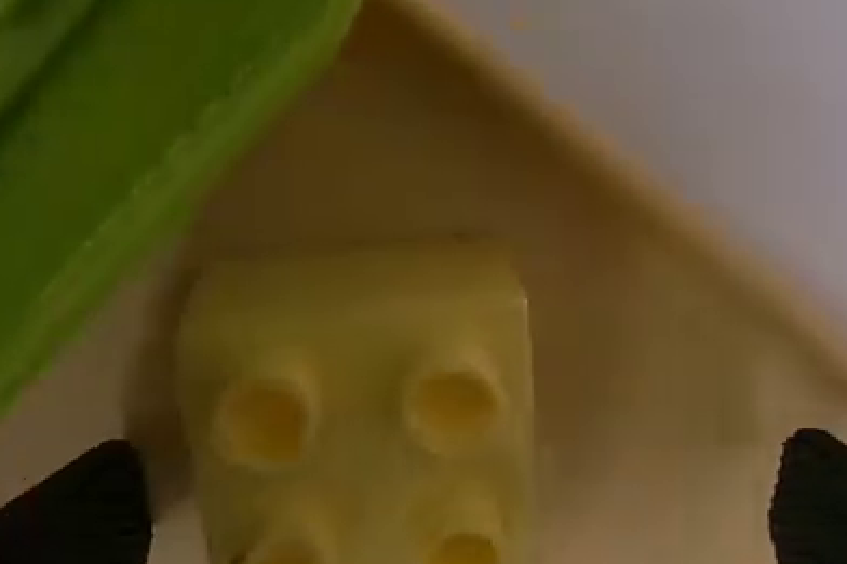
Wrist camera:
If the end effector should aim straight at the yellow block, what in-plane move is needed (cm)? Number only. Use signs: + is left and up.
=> 0.9, 1.4
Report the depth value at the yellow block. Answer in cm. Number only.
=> 8.0
